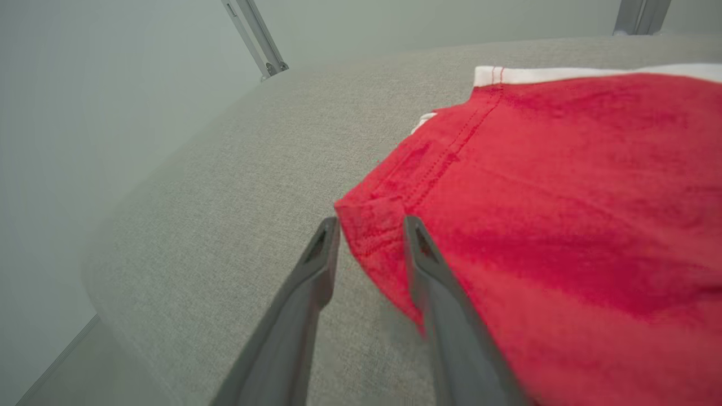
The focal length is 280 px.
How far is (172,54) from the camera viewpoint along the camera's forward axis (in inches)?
27.87

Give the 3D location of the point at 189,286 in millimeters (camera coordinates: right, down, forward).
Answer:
(-144, 72, 233)

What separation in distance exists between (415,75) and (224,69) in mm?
740

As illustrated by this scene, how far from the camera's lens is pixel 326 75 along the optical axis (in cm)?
42.7

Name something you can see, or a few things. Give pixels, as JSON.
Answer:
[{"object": "red cloth", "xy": [563, 198]}]

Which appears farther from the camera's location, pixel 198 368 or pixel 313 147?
pixel 313 147

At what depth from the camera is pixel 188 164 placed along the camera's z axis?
38.0 centimetres

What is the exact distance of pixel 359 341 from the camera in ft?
0.509

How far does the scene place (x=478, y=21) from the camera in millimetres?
621

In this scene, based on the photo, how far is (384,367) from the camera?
5.64 inches

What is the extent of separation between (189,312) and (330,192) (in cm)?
14.8

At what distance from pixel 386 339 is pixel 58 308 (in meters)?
0.803

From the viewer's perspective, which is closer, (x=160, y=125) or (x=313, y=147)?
(x=313, y=147)

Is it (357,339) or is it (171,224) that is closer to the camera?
(357,339)

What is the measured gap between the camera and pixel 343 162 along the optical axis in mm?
254

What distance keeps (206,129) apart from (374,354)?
0.456m

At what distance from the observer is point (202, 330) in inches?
8.03

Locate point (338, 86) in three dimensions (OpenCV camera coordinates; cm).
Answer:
(-2.9, -15.6, 37.7)
